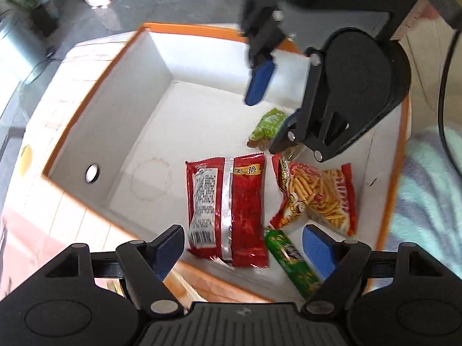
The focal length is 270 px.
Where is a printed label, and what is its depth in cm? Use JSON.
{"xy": [201, 236], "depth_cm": 24.8}
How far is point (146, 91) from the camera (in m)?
0.325
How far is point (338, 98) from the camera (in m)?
0.117
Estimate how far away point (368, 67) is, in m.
0.095
